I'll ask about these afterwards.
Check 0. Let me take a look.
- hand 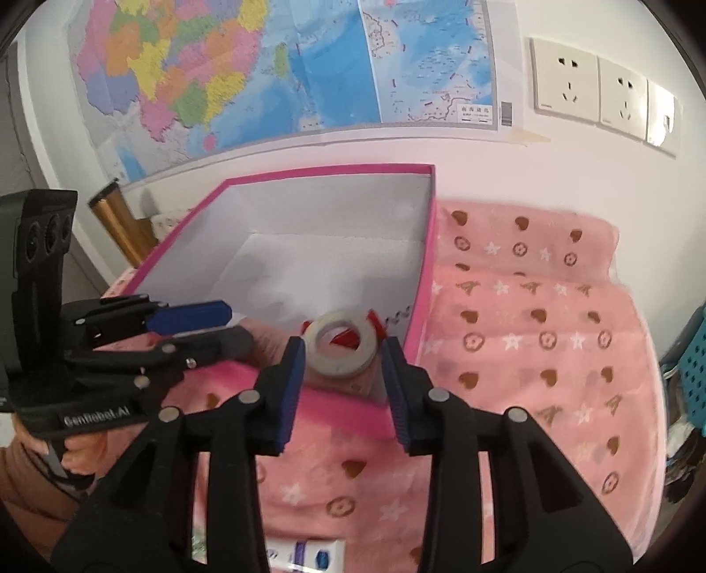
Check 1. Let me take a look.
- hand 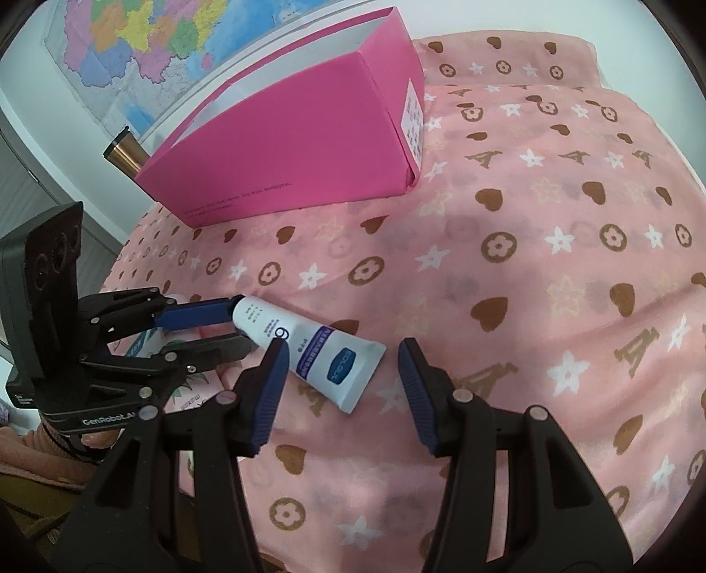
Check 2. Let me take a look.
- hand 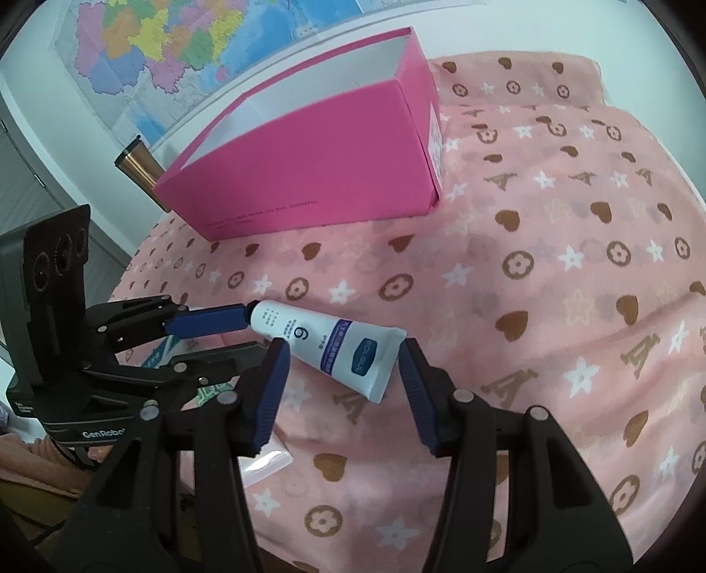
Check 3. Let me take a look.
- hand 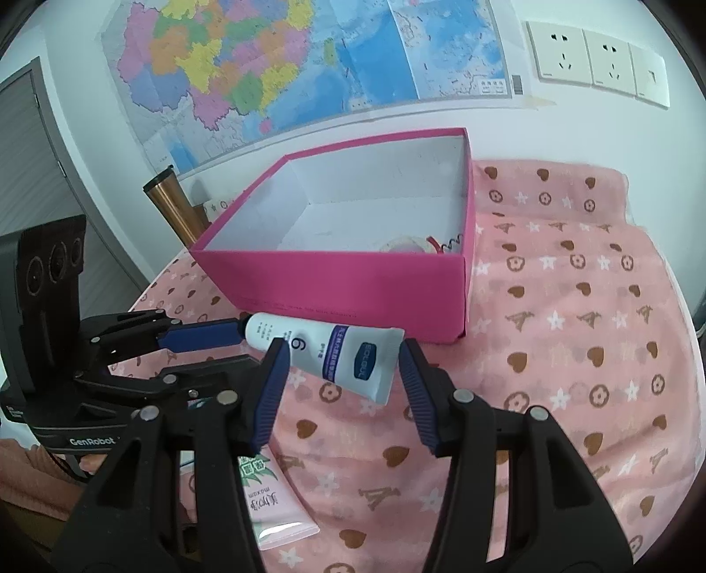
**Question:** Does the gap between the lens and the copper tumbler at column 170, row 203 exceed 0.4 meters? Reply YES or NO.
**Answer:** YES

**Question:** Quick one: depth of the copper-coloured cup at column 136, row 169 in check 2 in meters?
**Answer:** 0.425 meters

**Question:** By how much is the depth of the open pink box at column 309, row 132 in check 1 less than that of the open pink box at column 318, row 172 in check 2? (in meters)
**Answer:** 0.031 meters

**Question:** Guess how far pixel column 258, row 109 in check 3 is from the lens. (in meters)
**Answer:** 0.400 meters

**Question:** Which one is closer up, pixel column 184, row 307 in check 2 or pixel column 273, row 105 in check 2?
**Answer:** pixel column 184, row 307 in check 2

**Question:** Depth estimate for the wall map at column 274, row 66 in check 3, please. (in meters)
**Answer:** 0.330 meters

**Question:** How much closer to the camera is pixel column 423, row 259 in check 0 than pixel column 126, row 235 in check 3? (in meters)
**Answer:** 0.958 meters

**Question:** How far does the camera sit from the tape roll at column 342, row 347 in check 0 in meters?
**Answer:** 0.212 meters

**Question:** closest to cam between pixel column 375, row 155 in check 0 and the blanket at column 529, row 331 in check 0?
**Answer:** the blanket at column 529, row 331 in check 0

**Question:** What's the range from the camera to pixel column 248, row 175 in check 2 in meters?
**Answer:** 0.198 meters

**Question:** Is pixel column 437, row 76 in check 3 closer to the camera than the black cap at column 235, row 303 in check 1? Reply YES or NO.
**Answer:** NO

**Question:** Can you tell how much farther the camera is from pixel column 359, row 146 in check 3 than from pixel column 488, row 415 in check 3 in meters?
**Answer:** 0.294 meters

